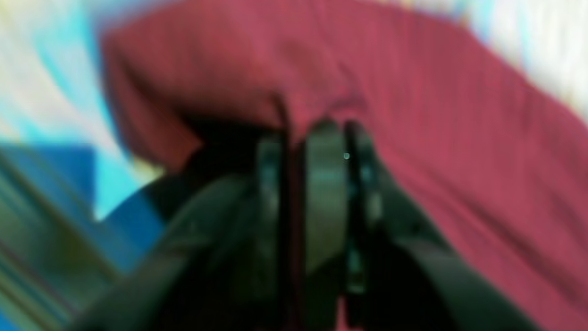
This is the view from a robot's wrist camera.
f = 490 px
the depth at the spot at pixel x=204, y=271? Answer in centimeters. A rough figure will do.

8 centimeters

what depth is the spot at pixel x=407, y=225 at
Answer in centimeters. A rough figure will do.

9 centimeters

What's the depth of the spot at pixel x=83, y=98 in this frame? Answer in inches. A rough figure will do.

6 inches

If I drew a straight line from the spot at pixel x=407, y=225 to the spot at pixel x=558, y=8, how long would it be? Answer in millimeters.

193 millimeters

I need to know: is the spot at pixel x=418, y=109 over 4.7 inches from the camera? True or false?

true

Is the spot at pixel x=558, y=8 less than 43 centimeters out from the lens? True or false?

true

